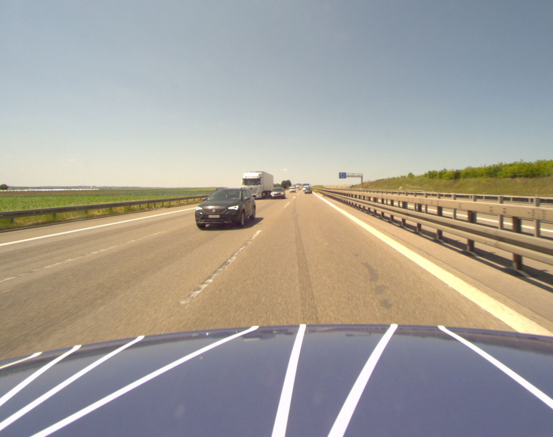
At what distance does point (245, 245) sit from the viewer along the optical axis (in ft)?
27.1

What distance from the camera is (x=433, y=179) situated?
64.6 metres

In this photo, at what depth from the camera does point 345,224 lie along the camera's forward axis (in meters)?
11.6

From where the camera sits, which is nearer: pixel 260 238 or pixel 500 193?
pixel 260 238

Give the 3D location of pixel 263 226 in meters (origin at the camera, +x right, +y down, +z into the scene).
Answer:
(-0.49, 0.30, 11.97)

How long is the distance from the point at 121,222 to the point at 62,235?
415cm

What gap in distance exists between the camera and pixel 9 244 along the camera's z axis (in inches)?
405

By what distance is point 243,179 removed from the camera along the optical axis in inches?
1475

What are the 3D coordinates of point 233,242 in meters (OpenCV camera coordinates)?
(-1.29, 0.72, 8.82)

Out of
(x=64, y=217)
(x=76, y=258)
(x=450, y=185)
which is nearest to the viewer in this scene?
(x=76, y=258)

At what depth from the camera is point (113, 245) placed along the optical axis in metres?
9.21

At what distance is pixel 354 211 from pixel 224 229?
9043 mm

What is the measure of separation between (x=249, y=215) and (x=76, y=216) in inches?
436

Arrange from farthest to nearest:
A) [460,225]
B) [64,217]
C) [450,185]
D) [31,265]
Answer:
[450,185] → [64,217] → [460,225] → [31,265]

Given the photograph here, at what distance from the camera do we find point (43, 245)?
9.85m

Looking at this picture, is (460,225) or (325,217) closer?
(460,225)

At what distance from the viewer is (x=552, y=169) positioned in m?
32.3

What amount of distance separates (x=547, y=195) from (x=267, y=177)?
3578 cm

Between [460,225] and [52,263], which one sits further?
[460,225]

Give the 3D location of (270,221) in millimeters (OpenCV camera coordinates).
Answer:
(-237, 103, 13579)

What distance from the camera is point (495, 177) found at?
42475 millimetres

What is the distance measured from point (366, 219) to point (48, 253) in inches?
463

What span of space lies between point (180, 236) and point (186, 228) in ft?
6.76
